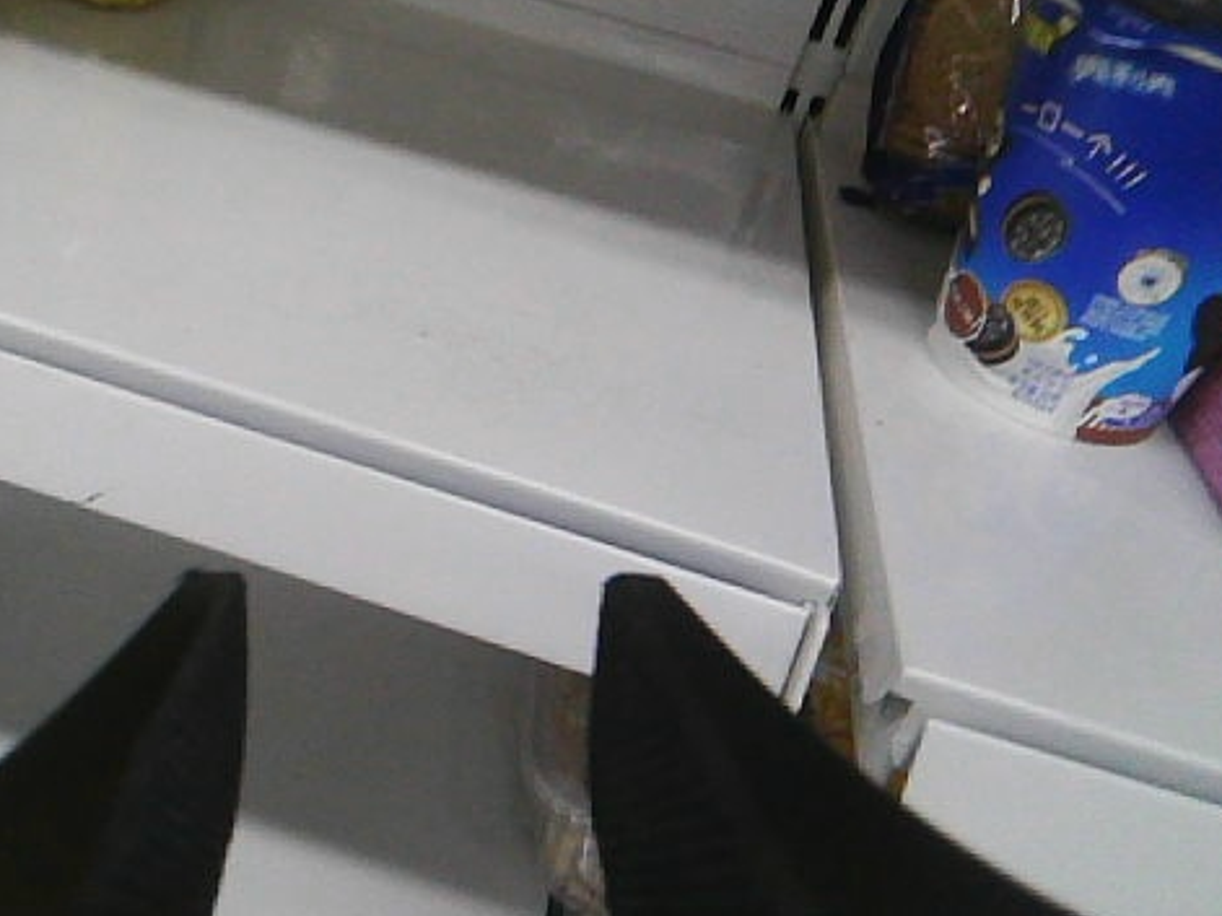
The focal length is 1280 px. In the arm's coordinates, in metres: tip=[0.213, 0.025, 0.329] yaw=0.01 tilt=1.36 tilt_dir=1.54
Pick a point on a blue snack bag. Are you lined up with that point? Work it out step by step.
Blue snack bag: at (1122, 203)
Where the gripper would land if lowered straight down: below the picture
Error right in the picture: about 0.178 m
Error up in the picture: about 0.198 m
Picture right, in the arm's axes = (cos(yaw), sin(yaw)) = (cos(0.01), sin(0.01)) = (1.000, 0.010)
Picture up, in the arm's axes = (-sin(yaw), cos(yaw)) = (-0.010, 1.000)
Move = error right * picture right + error up * picture up = 0.178 * (1.000, 0.010) + 0.198 * (-0.010, 1.000) = (0.176, 0.200) m
Goal = tip + move = (0.213, 0.025) + (0.176, 0.200) = (0.389, 0.225) m
Distance to move = sqrt(0.176^2 + 0.200^2) = 0.266 m
Lined up (within 0.02 m)? 0.266 >= 0.02, so no
